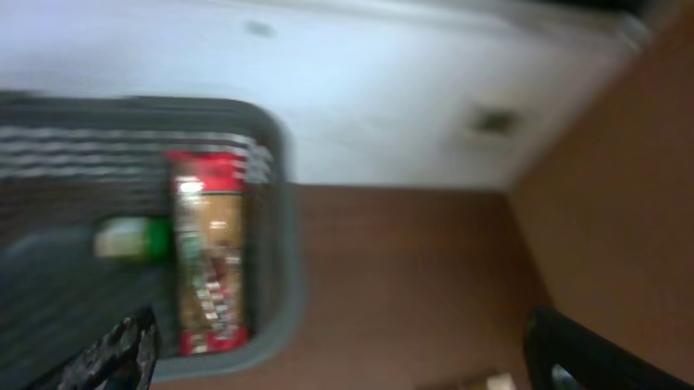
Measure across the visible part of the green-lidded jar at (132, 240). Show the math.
Actual size ≈ 6.9 cm
Edge pixels: (132, 217), (132, 261)
Size in pixels = 261 - 217 = 44 px
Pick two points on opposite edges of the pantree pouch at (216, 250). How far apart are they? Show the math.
Actual size ≈ 8.3 cm
Edge pixels: (178, 253), (240, 249)
Size in pixels = √((240 - 178)² + (253 - 249)²) = 62 px
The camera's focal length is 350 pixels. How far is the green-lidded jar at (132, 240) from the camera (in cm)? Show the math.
Depth = focal length · actual size / size in pixels = 350 · 6.9 / 44 = 54.9 cm
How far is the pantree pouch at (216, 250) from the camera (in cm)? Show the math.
Depth = focal length · actual size / size in pixels = 350 · 8.3 / 62 = 46.9 cm
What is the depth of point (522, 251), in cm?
75.3
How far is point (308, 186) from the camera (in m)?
0.731
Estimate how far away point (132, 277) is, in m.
0.529
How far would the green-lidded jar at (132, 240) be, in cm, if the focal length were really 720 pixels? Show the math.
Depth = focal length · actual size / size in pixels = 720 · 6.9 / 44 = 112.9 cm
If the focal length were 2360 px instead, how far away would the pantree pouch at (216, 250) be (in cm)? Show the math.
Depth = focal length · actual size / size in pixels = 2360 · 8.3 / 62 = 315.9 cm
